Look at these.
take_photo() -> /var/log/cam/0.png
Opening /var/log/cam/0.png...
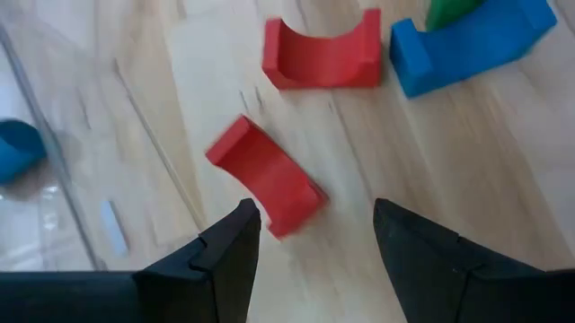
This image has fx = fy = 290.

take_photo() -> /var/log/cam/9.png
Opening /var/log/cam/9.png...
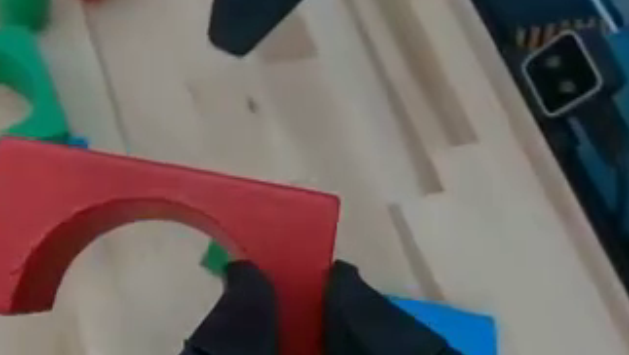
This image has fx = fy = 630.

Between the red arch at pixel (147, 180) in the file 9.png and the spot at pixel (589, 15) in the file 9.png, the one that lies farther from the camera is the spot at pixel (589, 15) in the file 9.png.
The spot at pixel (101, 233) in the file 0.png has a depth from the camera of 0.20m.
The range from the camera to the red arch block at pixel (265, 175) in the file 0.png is 0.16m.
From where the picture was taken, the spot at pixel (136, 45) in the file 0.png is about 0.22m away.
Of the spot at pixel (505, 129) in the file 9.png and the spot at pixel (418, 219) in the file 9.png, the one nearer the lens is the spot at pixel (418, 219) in the file 9.png.
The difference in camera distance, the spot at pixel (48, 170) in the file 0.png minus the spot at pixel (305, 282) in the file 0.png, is 0.06m.
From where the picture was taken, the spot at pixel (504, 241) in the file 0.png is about 0.14m away.
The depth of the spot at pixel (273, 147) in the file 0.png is 0.16m.
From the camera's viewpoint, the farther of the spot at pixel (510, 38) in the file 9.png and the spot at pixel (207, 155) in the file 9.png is the spot at pixel (510, 38) in the file 9.png.
